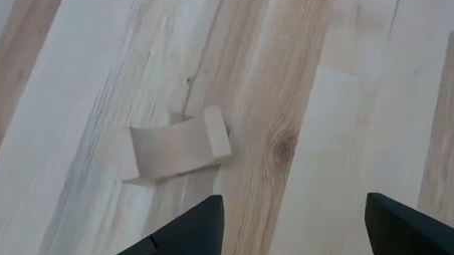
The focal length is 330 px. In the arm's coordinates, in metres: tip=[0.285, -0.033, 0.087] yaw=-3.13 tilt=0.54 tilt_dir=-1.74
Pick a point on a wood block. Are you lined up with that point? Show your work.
Wood block: at (164, 153)
Going straight down, the gripper lands at: (264, 212)
Error right in the image ≈ -0.063 m
Error up in the image ≈ 0.036 m
Image right, in the arm's axes = (cos(yaw), sin(yaw)) = (cos(-3.13), sin(-3.13)) = (-1.000, -0.012)
Image up, in the arm's axes = (-sin(yaw), cos(yaw)) = (0.012, -1.000)
Move = error right · image right + error up · image up = -0.063 · (-1.000, -0.012) + 0.036 · (0.012, -1.000) = (0.063, -0.035) m
Target = tip + move = (0.285, -0.033) + (0.063, -0.035) = (0.348, -0.068) m
Length of the move = √(0.063² + (-0.035)²) = 0.072 m
Lined up (within 0.02 m)? 0.072 ≥ 0.02, so no
